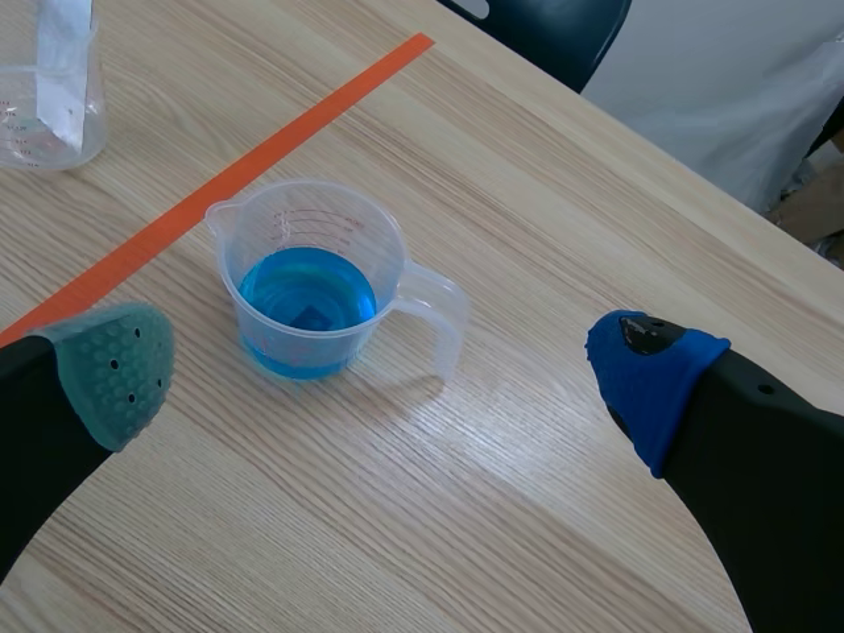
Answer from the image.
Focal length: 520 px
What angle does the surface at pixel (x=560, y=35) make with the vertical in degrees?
12
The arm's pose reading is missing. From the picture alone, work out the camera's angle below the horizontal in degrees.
58
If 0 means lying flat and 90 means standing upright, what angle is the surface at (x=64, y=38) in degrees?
66
